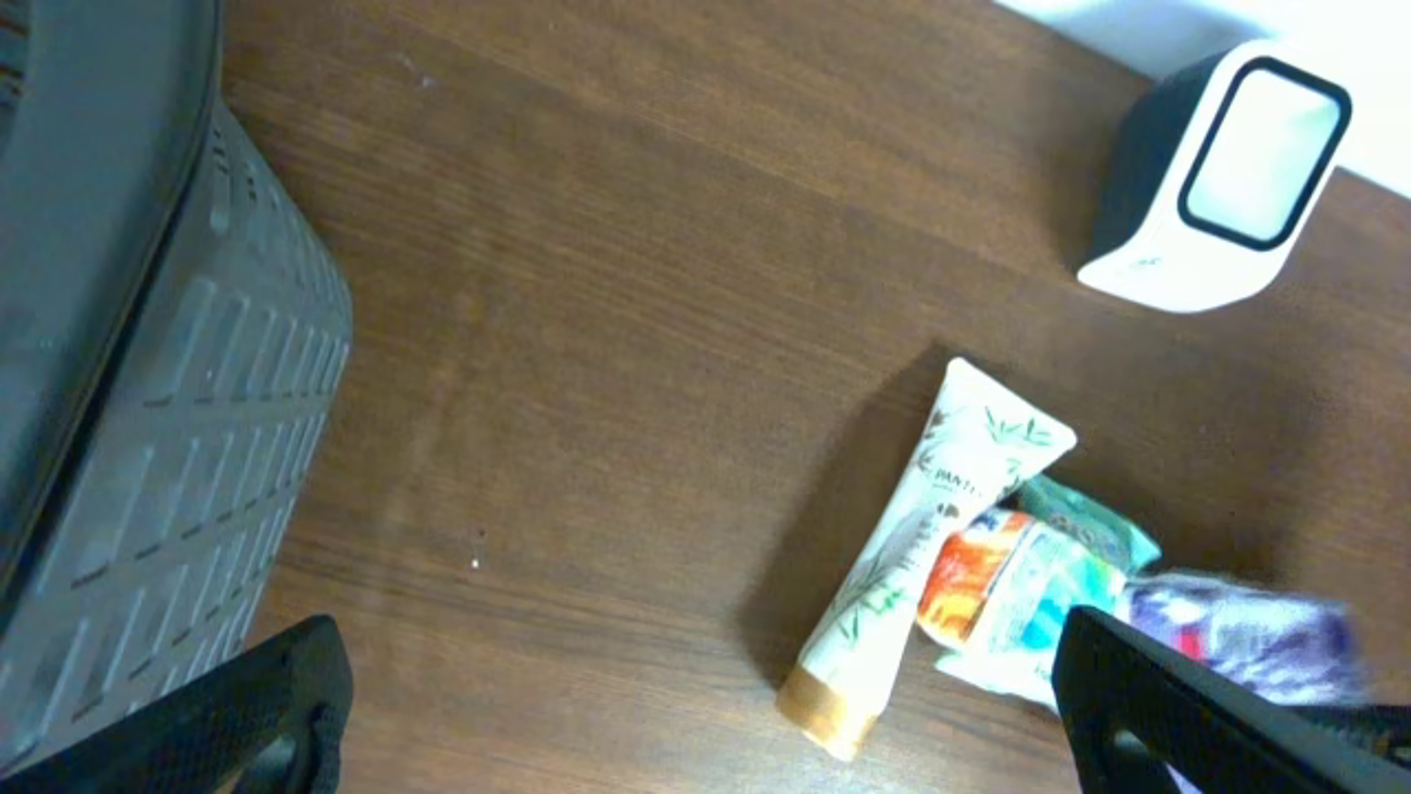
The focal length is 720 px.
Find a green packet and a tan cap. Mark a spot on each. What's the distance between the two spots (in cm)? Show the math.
Green packet: pixel (1114, 539), depth ≈ 38.8 cm
Tan cap: pixel (834, 724), depth ≈ 35.6 cm
Gap across the image ≈ 18.0 cm
Depth gap = 38.8 - 35.6 = 3.2 cm
Total distance = sqrt(gap across the image^2 + depth gap^2) = sqrt(18.0^2 + 3.2^2) = 18.3 cm
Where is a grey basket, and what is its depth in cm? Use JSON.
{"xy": [173, 503], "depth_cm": 16.9}
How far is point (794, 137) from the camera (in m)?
0.399
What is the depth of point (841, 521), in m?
0.401
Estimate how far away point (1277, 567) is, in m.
0.461
